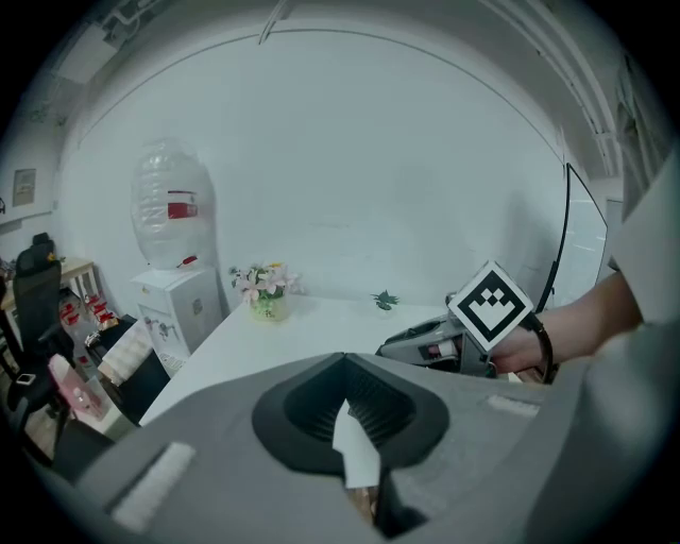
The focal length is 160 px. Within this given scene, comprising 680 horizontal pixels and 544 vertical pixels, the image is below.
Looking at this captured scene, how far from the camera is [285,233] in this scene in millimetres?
631

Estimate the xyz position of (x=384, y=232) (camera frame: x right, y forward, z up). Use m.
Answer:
(0.178, 0.657, 0.172)

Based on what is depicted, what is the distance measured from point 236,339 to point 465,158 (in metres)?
1.166

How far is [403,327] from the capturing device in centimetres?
56.0

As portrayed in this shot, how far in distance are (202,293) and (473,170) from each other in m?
1.385

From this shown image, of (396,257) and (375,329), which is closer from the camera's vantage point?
(375,329)

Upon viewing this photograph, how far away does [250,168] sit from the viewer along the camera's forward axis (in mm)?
535

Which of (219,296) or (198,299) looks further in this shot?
(219,296)

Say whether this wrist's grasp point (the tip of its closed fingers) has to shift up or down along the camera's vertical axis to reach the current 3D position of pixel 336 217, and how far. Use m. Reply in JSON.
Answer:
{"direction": "up", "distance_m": 0.277}

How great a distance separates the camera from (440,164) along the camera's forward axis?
0.572 meters

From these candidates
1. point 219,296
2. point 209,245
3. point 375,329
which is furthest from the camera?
point 219,296

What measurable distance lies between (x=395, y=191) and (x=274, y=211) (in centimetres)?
50.4

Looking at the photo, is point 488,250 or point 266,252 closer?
point 266,252

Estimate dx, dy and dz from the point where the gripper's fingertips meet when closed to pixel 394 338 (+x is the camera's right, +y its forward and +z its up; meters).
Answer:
(0.076, 0.129, -0.052)

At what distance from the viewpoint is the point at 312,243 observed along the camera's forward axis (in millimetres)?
653

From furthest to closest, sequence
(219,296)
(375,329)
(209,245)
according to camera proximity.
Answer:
(219,296) > (209,245) > (375,329)

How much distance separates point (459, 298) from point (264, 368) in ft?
1.290

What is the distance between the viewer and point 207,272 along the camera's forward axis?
1.942 feet

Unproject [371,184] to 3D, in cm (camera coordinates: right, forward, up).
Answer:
(11.8, 59.2, 35.5)

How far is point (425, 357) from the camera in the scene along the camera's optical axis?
0.176m

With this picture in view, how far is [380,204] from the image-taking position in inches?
24.40

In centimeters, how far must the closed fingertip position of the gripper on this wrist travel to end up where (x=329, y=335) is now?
38.3

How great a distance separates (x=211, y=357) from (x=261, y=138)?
0.777 meters

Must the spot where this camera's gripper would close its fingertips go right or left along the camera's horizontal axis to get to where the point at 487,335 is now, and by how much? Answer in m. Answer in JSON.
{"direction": "right", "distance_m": 0.131}

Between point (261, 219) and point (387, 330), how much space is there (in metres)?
0.652

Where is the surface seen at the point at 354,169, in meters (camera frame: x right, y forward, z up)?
(0.049, 0.570, 0.409)

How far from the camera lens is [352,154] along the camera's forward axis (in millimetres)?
550
